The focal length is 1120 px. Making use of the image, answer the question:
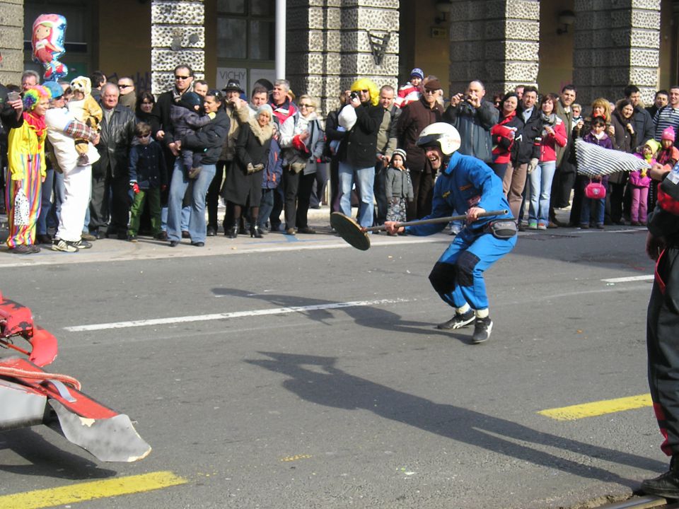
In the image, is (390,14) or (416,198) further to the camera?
(390,14)

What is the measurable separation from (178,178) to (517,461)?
8.04 meters

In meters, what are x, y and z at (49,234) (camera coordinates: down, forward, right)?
(-0.23, 12.82, -3.33)

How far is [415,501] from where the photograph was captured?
489cm

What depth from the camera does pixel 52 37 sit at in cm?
1363

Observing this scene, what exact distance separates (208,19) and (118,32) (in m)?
2.17

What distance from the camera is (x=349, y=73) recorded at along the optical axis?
19.3 meters

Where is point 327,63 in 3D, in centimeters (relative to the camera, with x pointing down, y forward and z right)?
(-333, 1945, -20)

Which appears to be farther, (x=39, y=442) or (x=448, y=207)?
(x=448, y=207)

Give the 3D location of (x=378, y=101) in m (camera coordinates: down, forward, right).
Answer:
(-1.96, 14.30, 0.49)

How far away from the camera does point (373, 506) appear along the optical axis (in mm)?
4816

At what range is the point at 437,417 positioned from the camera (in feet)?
20.3

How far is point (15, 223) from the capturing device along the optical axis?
38.9ft

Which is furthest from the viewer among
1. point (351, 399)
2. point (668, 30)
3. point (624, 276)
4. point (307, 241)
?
point (668, 30)

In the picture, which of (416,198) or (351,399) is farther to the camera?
(416,198)

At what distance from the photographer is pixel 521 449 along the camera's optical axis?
18.6 feet

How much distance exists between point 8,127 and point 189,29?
5.93 meters

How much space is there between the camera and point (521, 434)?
5906 millimetres

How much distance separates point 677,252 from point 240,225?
9.55m

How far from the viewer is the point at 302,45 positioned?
63.9 ft

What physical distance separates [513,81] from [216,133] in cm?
950

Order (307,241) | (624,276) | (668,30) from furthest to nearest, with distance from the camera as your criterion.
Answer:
1. (668,30)
2. (307,241)
3. (624,276)

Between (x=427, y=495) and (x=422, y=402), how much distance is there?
60.4 inches
